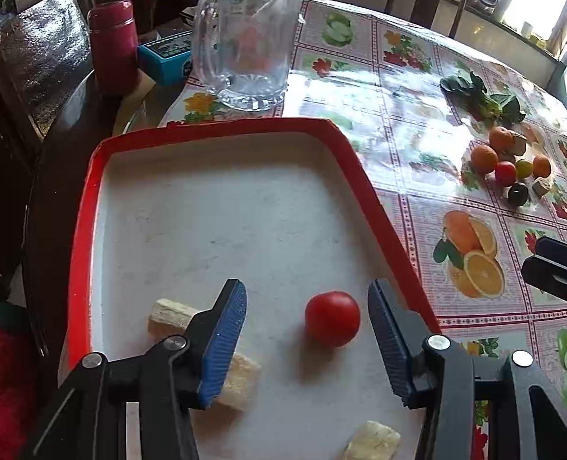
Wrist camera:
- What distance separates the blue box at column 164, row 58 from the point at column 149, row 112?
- 7.0 centimeters.
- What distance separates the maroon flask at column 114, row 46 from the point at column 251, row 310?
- 36.0 centimeters.
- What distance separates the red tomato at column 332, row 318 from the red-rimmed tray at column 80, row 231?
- 16.6 centimeters.
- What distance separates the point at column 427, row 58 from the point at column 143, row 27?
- 168.2 centimeters.
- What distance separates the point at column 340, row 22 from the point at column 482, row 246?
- 40.0 centimeters.
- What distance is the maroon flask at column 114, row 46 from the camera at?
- 28.0 centimeters.
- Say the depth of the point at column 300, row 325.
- 17.5 centimeters.
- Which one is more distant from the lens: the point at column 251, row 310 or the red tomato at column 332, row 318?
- The point at column 251, row 310.
